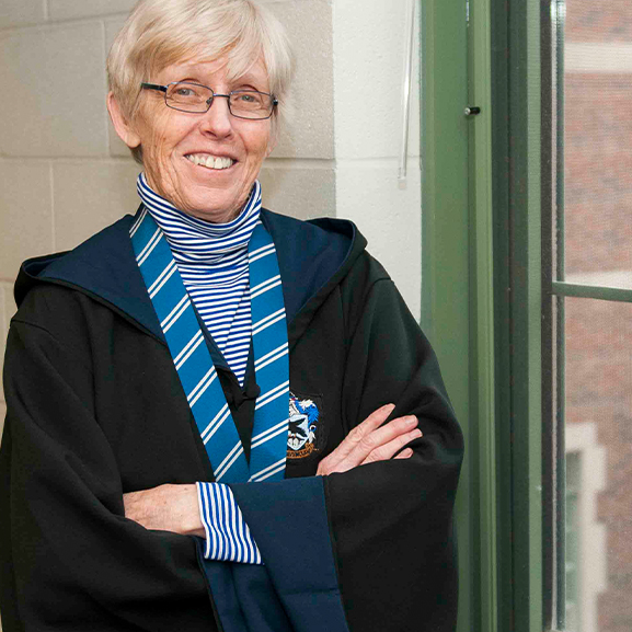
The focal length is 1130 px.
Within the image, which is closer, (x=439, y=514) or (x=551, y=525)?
(x=439, y=514)

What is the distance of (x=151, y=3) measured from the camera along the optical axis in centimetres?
140

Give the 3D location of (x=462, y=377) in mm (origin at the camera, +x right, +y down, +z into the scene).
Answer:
(237, 99, 1823)

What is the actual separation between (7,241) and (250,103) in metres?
1.04

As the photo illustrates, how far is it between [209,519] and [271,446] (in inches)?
5.5

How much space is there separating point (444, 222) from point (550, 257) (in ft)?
0.59

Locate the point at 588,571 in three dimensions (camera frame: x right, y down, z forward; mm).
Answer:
(422, 394, 1729)

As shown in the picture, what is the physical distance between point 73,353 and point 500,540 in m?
0.81

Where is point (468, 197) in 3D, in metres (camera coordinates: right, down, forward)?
(0.24, -0.19, 1.80)

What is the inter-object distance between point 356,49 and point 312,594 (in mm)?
826

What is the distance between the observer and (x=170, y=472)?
4.53 ft

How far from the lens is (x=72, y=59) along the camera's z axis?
2136 millimetres

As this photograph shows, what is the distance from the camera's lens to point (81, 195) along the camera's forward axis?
2151 mm

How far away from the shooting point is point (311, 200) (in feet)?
5.78

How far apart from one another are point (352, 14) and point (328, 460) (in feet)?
2.26

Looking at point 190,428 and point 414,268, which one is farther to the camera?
point 414,268

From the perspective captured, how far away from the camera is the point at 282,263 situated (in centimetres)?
150

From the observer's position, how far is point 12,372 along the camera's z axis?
4.47 feet

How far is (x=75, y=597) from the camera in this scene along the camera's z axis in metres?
1.29

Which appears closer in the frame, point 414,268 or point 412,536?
point 412,536

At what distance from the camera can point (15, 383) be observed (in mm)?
1353
